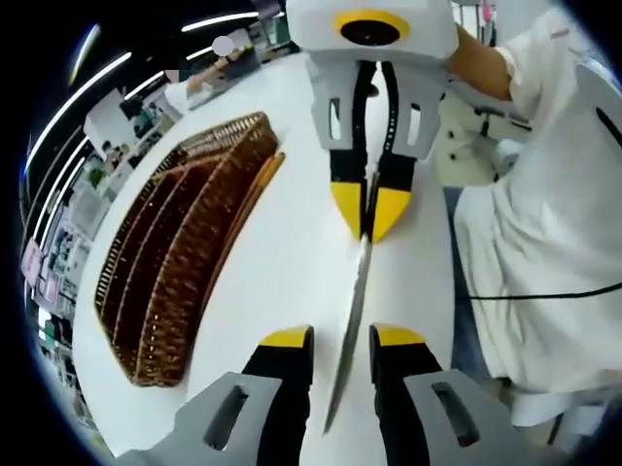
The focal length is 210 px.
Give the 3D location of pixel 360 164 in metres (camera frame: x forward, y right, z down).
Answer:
(0.124, 0.018, -0.048)

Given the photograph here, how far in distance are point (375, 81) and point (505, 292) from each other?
47.8 cm

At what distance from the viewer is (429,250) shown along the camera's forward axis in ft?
0.468

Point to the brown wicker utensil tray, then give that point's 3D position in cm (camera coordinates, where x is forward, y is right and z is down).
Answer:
(170, 261), at (13.1, -13.3, 1.8)

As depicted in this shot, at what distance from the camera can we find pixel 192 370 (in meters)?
0.127

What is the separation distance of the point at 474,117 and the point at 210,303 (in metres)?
2.161

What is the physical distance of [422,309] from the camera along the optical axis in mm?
123

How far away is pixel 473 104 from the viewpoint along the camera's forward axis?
28.15 inches

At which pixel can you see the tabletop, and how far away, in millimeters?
(282, 261), 166 millimeters

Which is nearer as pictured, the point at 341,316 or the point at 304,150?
the point at 341,316

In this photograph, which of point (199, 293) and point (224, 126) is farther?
point (224, 126)

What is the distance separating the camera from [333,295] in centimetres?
14.2

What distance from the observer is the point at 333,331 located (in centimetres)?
12.9

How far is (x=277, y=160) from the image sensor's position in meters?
0.233

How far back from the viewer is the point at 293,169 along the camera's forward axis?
0.225 m

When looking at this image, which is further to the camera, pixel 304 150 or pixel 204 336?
pixel 304 150

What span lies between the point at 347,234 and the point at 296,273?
0.051m

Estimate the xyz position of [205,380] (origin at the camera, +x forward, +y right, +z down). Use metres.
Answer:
(0.121, -0.109, 0.121)
